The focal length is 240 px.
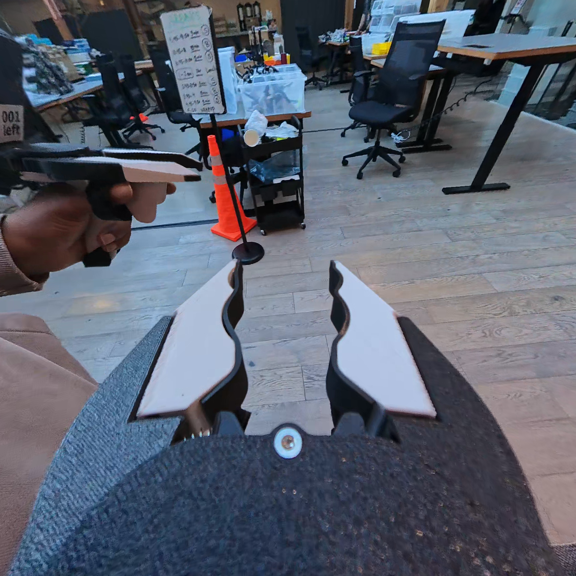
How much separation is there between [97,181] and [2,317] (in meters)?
0.21

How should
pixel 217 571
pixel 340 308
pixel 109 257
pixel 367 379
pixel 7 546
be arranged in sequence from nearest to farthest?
pixel 217 571
pixel 367 379
pixel 340 308
pixel 7 546
pixel 109 257

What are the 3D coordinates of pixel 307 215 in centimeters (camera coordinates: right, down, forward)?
(17.2, -64.6, 214.5)

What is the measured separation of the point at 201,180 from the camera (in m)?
2.82

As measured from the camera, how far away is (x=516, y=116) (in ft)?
5.84

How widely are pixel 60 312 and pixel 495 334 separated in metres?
2.59

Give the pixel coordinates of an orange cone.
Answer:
(224, 193)

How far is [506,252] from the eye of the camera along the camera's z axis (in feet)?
5.38

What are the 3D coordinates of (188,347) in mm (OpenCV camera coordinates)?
(-33, 20, 79)

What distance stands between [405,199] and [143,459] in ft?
8.35

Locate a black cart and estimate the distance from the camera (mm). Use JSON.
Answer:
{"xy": [277, 174], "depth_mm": 1726}

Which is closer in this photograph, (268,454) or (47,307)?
(268,454)

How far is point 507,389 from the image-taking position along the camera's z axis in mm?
1067

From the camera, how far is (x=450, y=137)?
3.10 meters

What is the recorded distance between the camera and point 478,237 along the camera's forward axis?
176.9 centimetres

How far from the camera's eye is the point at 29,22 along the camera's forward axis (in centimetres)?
497.3

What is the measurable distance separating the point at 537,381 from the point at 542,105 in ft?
14.91

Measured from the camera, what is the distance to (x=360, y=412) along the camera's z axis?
0.07 m

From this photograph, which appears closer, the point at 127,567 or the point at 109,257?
the point at 127,567
